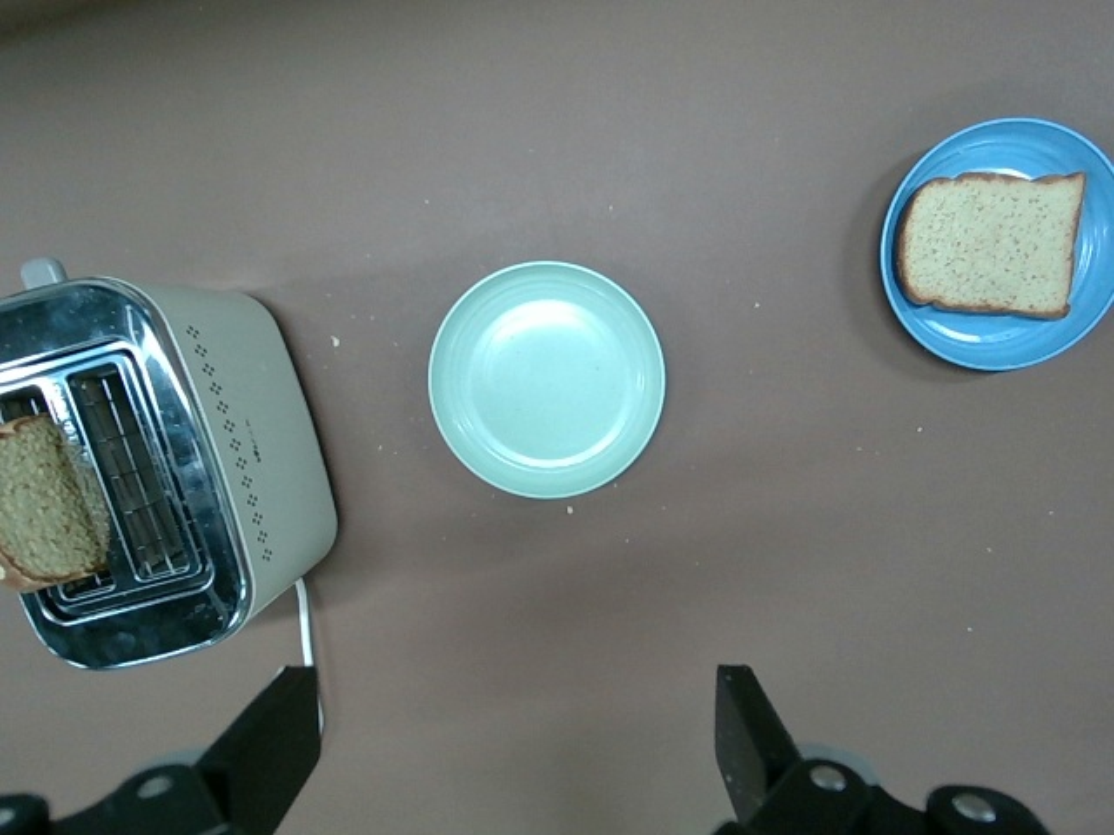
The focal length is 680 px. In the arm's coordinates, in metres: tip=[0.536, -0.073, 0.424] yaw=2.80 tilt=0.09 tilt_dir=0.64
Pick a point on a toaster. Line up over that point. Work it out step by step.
Toaster: pixel (167, 383)
Spot straight below the gripper: (576, 416)
Error right in the image ~ -0.247 m
Error up in the image ~ 0.049 m
Image right, in the arm's axes = (cos(yaw), sin(yaw)) = (cos(2.80), sin(2.80)) = (-0.942, 0.335)
Image up, in the arm's axes = (-sin(yaw), cos(yaw)) = (-0.335, -0.942)
Move = error right * image right + error up * image up = -0.247 * (-0.942, 0.335) + 0.049 * (-0.335, -0.942) = (0.216, -0.129) m
New position = tip + move = (0.536, -0.073) + (0.216, -0.129) = (0.752, -0.202) m
Distance to move = sqrt(0.216**2 + (-0.129)**2) = 0.252 m
Lined up before moving (within 0.02 m)? 0.252 >= 0.02, so no
